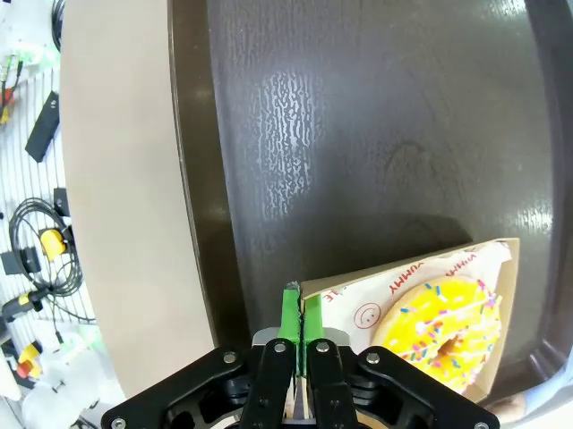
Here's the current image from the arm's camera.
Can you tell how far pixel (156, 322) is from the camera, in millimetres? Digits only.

449

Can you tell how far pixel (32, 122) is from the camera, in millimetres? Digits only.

539

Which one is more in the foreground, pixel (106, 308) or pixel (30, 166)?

pixel (106, 308)

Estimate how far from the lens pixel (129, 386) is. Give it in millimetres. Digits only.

478

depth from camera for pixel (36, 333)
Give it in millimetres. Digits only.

638

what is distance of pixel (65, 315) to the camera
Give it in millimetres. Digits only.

623

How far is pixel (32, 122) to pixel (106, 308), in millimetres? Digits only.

469

